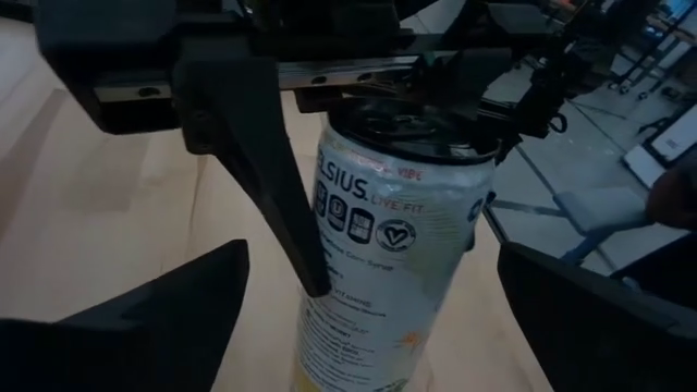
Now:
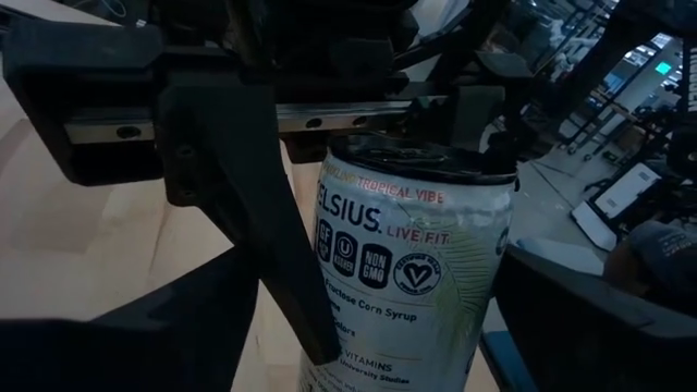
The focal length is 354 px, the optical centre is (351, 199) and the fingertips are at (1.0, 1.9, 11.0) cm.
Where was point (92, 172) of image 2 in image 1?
[119, 122]
